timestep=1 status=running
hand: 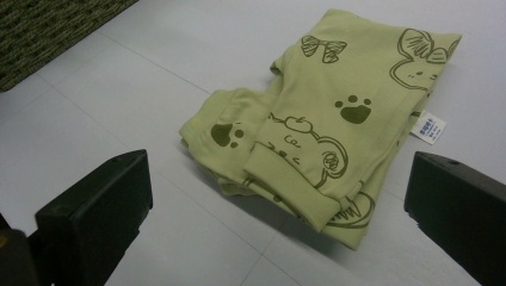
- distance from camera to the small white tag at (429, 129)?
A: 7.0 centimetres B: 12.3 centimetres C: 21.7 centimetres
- C: 21.7 centimetres
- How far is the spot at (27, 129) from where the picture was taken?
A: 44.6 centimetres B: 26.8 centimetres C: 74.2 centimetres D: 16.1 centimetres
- B: 26.8 centimetres
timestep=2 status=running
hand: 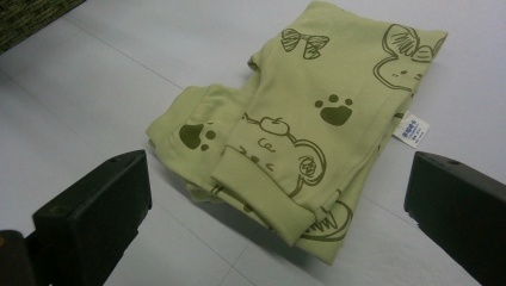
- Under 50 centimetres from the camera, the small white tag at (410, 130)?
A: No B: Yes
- B: Yes
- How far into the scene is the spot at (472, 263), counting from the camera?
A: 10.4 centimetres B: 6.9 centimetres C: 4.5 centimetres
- B: 6.9 centimetres
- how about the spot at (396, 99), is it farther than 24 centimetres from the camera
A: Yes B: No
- B: No
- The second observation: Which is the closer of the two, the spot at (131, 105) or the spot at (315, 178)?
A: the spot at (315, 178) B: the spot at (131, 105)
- A: the spot at (315, 178)
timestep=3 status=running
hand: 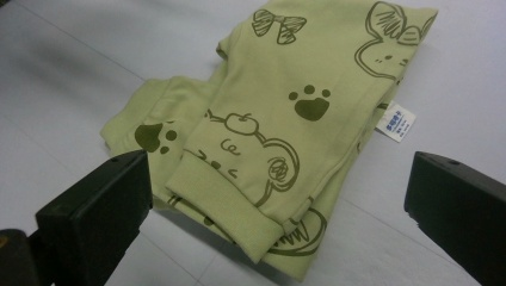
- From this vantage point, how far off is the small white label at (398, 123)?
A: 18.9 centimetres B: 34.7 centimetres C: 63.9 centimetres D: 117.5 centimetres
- A: 18.9 centimetres
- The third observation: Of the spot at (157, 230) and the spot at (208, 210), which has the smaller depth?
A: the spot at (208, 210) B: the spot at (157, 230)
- A: the spot at (208, 210)
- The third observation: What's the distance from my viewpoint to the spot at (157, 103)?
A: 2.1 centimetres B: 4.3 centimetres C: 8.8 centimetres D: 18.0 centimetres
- D: 18.0 centimetres
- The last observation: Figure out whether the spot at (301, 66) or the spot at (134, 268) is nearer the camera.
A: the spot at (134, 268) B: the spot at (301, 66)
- A: the spot at (134, 268)
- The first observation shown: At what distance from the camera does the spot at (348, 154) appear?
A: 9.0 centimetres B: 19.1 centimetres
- B: 19.1 centimetres
